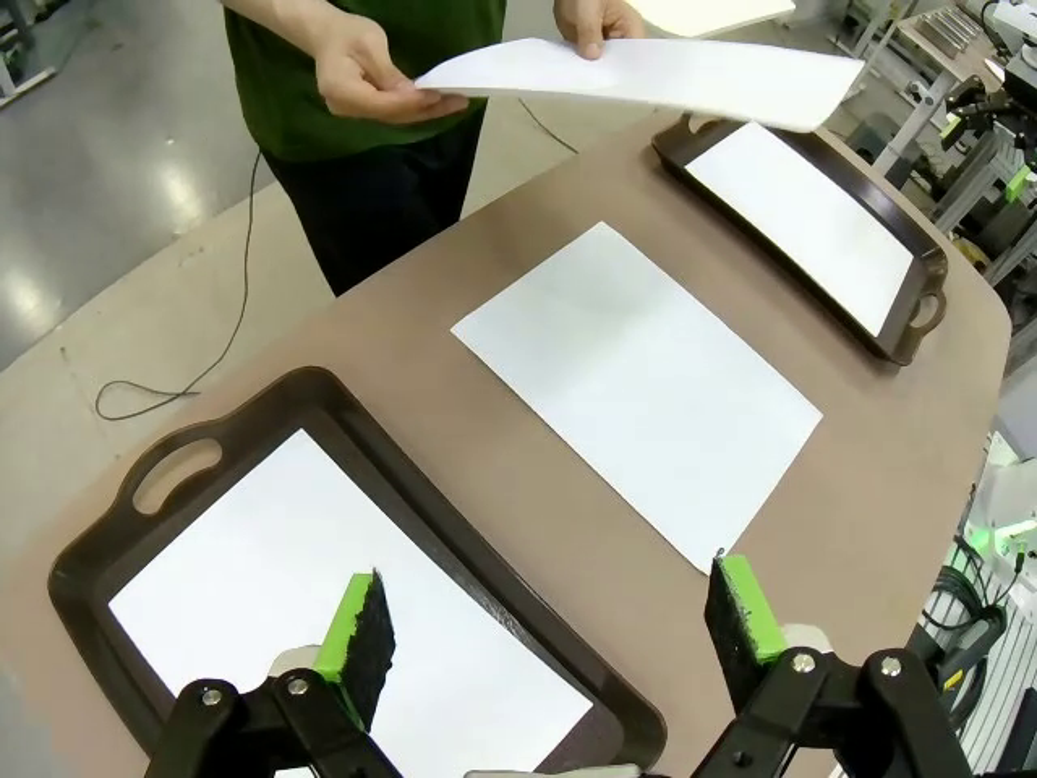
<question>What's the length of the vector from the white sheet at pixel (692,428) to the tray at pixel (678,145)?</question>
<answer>367 millimetres.</answer>
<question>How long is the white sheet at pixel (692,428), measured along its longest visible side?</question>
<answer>293 millimetres.</answer>
